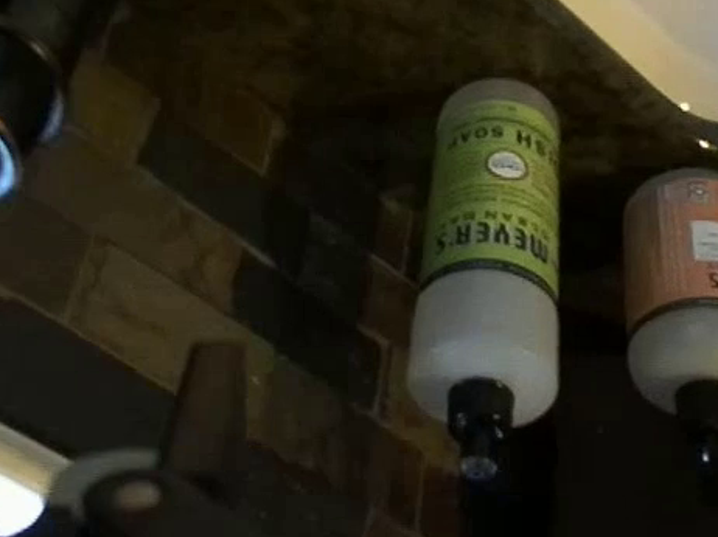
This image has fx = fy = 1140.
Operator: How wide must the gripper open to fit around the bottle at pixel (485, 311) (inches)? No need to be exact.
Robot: 2 in.
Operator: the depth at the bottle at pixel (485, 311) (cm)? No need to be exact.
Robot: 46 cm.
